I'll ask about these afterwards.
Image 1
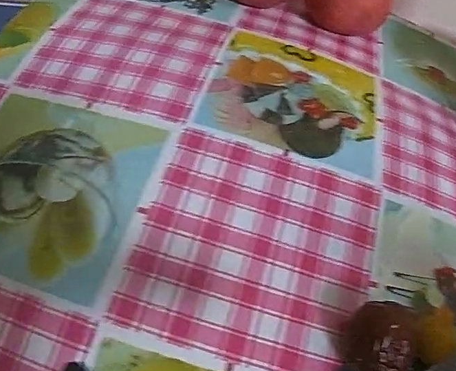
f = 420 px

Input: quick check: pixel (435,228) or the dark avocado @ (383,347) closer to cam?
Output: dark avocado @ (383,347)
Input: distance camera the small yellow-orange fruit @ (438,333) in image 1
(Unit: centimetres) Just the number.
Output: 17.6
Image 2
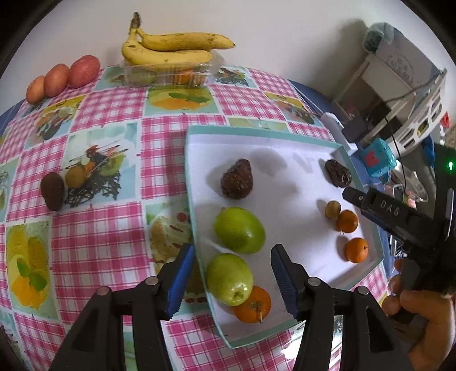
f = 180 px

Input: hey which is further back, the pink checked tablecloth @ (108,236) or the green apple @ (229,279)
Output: pink checked tablecloth
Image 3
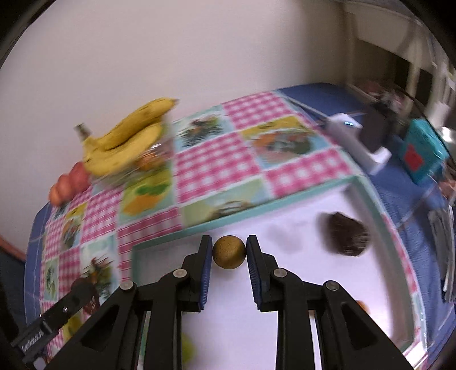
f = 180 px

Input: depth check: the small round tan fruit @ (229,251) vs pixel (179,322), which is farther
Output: small round tan fruit @ (229,251)
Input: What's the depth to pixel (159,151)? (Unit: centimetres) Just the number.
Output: 26.3
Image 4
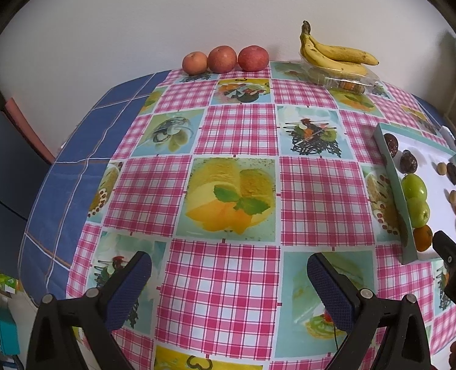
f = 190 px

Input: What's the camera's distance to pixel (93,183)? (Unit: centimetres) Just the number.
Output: 26.8
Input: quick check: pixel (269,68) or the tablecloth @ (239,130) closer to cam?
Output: tablecloth @ (239,130)
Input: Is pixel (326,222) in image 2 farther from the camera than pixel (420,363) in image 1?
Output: Yep
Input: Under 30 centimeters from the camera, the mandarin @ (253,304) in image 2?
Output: Yep
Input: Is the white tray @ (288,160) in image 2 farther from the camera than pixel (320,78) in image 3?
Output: Nope
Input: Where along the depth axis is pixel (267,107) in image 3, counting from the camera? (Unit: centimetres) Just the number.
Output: 31.3
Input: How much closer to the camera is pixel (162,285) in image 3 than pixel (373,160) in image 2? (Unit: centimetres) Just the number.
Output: 25.4
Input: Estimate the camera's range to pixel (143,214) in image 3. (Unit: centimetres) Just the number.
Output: 23.6
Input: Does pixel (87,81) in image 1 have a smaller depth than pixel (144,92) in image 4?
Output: Yep
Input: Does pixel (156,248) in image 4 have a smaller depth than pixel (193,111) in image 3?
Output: Yep
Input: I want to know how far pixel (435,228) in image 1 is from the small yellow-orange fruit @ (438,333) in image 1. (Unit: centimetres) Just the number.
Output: 7.4
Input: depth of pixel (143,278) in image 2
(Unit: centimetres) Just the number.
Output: 13.4
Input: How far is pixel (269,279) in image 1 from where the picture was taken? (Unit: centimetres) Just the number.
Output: 19.7
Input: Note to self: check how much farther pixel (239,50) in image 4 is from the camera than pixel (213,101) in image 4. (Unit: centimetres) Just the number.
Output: 9.5
